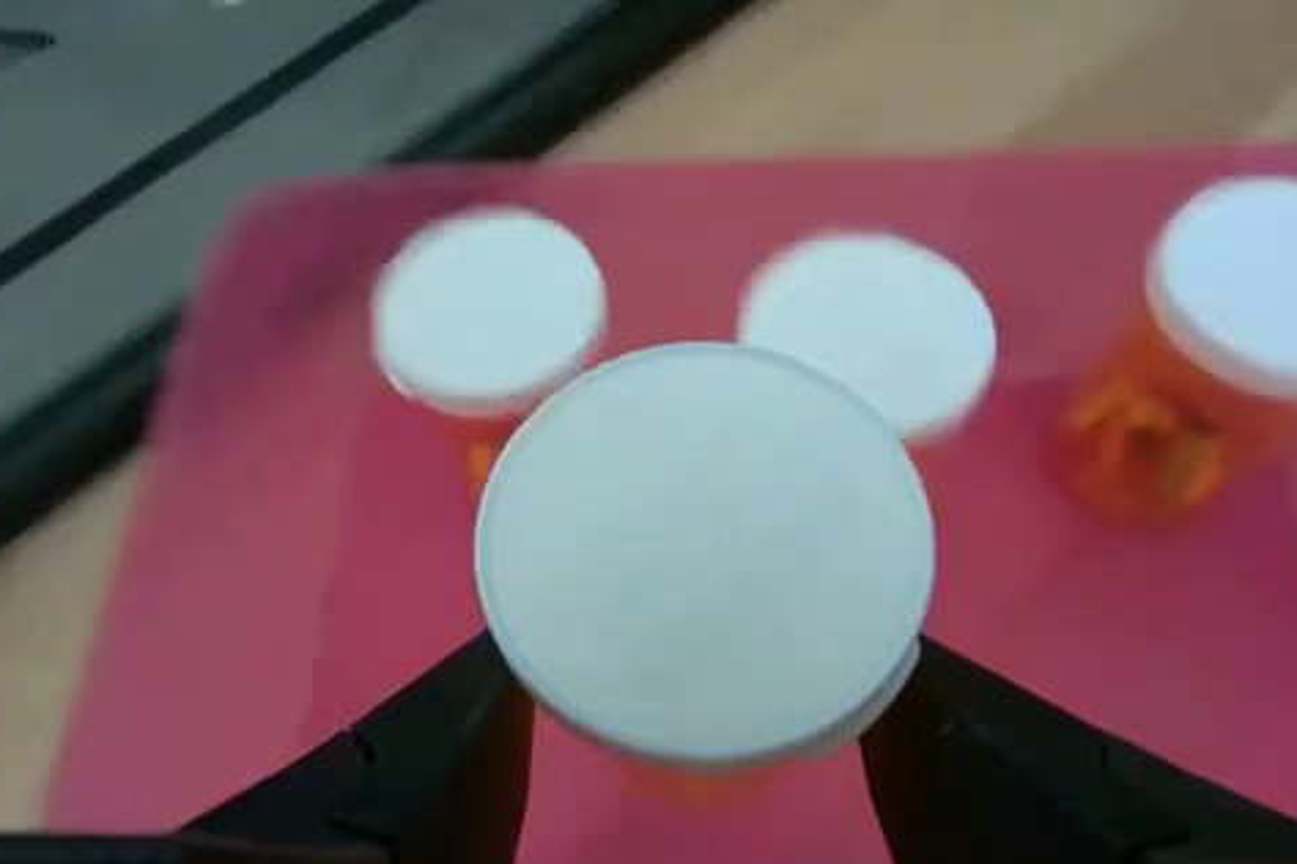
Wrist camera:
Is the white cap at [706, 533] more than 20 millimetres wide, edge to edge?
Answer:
Yes.
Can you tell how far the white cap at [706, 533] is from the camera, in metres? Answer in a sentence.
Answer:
Along the camera's viewing axis, the white cap at [706, 533] is 0.079 metres out.
